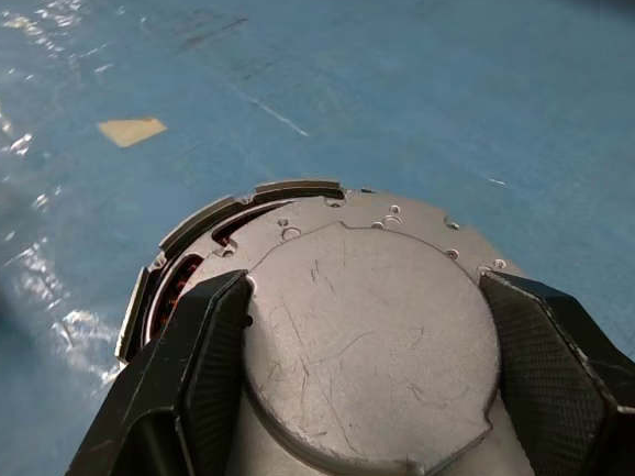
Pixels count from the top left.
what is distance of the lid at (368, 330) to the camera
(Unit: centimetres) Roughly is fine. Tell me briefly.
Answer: The lid at (368, 330) sits 9cm from the camera.
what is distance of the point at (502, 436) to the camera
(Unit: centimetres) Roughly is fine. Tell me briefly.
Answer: The point at (502, 436) sits 8cm from the camera.
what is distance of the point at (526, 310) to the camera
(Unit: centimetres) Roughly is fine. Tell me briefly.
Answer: The point at (526, 310) sits 8cm from the camera.
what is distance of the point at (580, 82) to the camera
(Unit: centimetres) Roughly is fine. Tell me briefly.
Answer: The point at (580, 82) sits 23cm from the camera.
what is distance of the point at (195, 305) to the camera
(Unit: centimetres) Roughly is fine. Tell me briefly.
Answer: The point at (195, 305) sits 8cm from the camera.
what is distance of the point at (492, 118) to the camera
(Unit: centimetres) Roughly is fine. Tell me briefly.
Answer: The point at (492, 118) sits 21cm from the camera.
